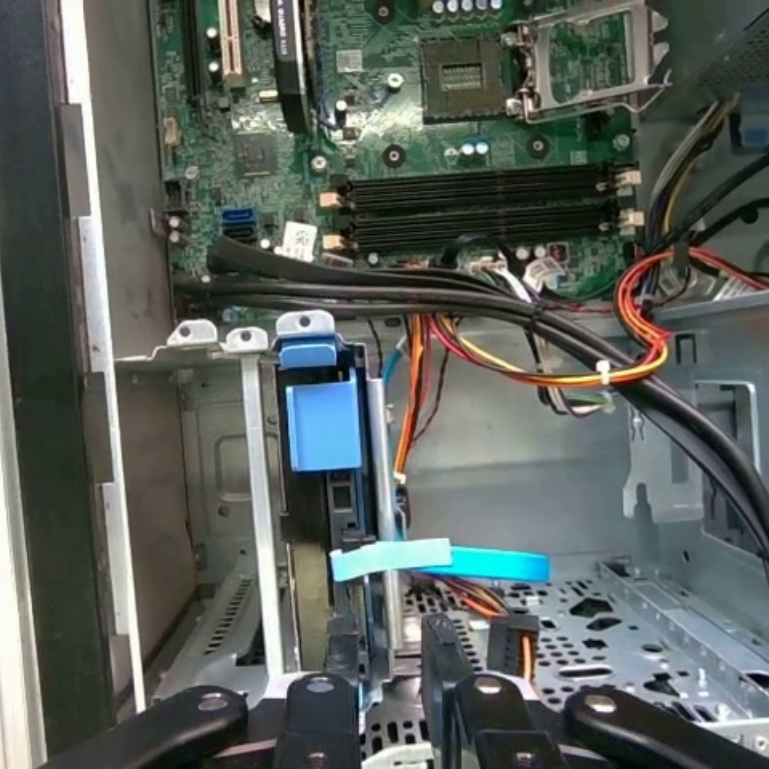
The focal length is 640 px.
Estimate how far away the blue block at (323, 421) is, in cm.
19.8
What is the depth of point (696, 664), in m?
0.238
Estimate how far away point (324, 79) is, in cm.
32.7
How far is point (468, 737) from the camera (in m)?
0.095
